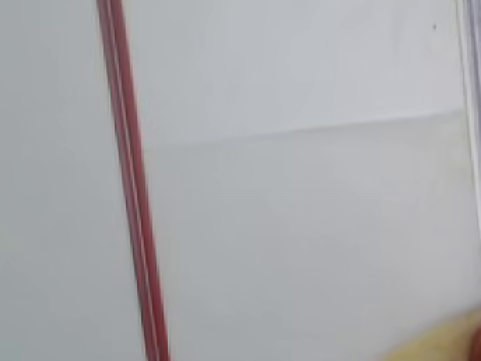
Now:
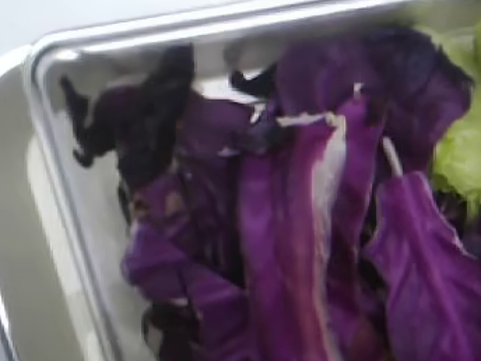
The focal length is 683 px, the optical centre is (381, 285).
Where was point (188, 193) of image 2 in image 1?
out of view
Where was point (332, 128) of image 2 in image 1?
out of view
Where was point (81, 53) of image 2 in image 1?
out of view
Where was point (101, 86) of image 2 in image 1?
out of view
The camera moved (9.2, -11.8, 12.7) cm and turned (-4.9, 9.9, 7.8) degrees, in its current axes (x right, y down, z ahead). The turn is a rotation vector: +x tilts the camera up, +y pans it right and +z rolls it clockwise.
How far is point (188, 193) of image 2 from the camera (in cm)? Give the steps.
Same point in image 1: out of view, so can't triangulate
Depth by eye ≈ 16.8 cm
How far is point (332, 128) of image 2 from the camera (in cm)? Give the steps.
Same point in image 1: out of view, so can't triangulate
Depth by eye ≈ 16.4 cm
